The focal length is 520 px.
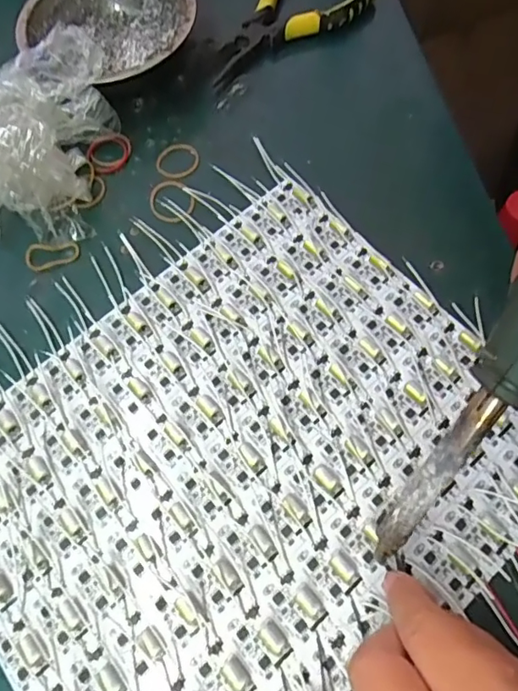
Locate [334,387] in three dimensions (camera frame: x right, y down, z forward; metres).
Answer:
(0.043, 0.023, 0.292)

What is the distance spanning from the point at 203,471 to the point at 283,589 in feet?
0.229

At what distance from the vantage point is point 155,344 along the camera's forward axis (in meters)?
0.310

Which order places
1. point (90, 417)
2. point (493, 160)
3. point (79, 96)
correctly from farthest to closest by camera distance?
point (493, 160)
point (79, 96)
point (90, 417)

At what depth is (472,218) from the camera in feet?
1.065

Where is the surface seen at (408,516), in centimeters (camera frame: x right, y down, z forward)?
(6.5, 7.4, 22.9)

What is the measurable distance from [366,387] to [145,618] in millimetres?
160

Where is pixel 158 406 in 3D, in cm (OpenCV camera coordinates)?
(-5.6, 3.4, 29.7)

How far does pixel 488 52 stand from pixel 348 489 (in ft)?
2.787

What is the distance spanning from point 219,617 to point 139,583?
0.141 feet

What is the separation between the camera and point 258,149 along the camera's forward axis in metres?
0.346

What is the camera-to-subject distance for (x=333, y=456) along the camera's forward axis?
27.9 cm

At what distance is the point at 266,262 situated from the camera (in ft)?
1.062

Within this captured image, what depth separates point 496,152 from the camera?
1046 mm

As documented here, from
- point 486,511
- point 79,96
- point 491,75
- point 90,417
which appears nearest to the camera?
point 486,511

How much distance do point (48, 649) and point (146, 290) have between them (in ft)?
0.627

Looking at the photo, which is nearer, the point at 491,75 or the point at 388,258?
the point at 388,258

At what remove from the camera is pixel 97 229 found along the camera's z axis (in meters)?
0.344

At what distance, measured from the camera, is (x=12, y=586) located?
268 mm

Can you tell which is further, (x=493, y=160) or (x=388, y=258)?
(x=493, y=160)

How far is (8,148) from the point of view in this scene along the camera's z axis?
284 millimetres

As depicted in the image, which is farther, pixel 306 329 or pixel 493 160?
pixel 493 160
